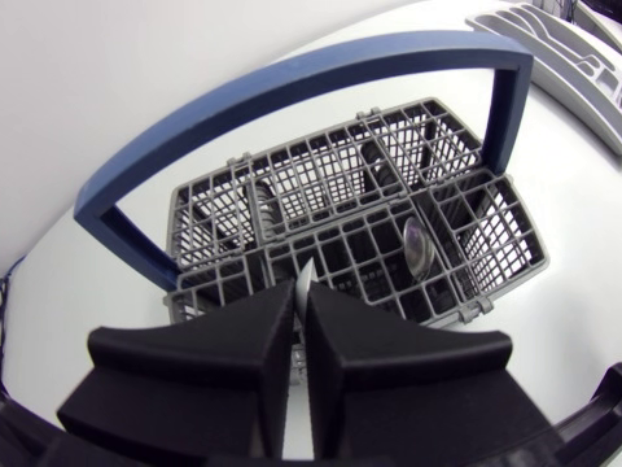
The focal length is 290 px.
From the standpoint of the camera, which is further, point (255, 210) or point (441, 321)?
point (255, 210)

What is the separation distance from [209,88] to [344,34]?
0.283m

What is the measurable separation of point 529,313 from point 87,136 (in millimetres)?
655

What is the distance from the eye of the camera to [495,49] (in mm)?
79

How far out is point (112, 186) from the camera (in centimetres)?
8.6

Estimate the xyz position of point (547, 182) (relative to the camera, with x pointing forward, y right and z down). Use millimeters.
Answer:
(263, 284, -54)

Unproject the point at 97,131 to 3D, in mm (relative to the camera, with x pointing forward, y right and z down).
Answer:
(384, -365, -168)

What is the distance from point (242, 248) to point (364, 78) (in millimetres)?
118

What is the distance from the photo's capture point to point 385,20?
48.2cm

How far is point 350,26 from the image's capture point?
0.489 metres

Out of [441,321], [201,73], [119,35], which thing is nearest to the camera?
[441,321]

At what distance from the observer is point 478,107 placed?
33.1 centimetres

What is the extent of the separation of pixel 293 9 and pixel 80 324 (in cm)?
63.0

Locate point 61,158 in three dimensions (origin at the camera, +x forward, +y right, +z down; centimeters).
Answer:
(36.5, -43.8, -12.2)

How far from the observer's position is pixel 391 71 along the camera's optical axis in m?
0.082

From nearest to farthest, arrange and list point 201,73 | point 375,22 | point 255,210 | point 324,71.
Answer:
point 324,71 < point 255,210 < point 201,73 < point 375,22

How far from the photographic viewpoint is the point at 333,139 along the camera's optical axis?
0.202 m

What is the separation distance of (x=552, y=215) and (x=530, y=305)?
109 millimetres

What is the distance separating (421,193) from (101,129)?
0.501 m

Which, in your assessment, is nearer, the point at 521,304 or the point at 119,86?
the point at 521,304

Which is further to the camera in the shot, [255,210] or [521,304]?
[521,304]

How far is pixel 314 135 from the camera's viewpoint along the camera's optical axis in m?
0.199

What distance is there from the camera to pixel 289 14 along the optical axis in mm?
431
